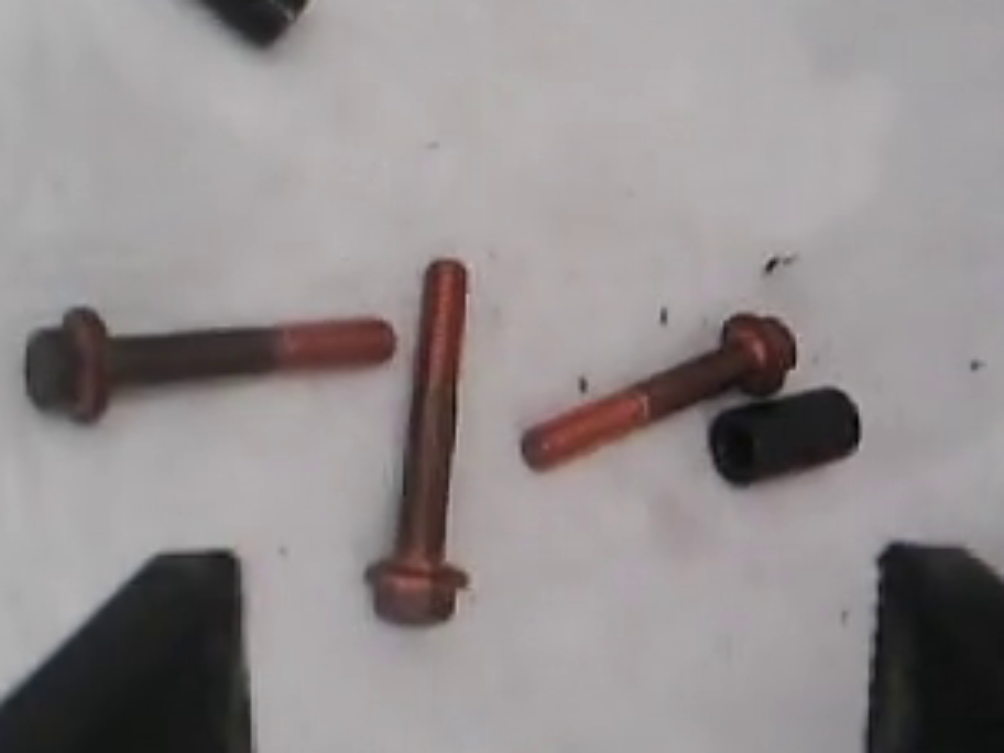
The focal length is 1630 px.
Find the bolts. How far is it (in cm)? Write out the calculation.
Pixel: (434, 437)
Opposite edges: (417, 322), (417, 625)
Size in pixels = 625 - 322 = 303 px
Physical size ≈ 6.2 cm
Depth = focal length * physical size / size in pixels = 1630 * 6.2 / 303 = 33.4 cm
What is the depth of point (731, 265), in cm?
39.5
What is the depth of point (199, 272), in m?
0.316
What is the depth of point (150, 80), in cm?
31.9
